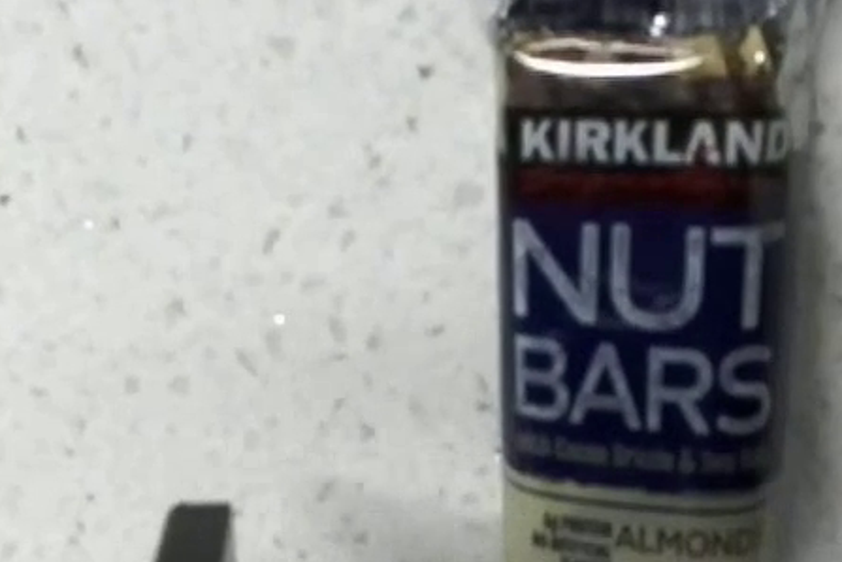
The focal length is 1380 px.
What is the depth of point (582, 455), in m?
0.17
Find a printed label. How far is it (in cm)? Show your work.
Location: (639, 193)
Endpoints: (504, 387), (775, 395)
Size in the image = √((775 − 504)² + (395 − 387)²) = 271 px
True size ≈ 3.2 cm
Distance = focal length × true size / size in the image = 1380 × 3.2 / 271 = 16.3 cm
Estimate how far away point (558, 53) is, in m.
0.16
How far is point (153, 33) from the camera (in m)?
0.18
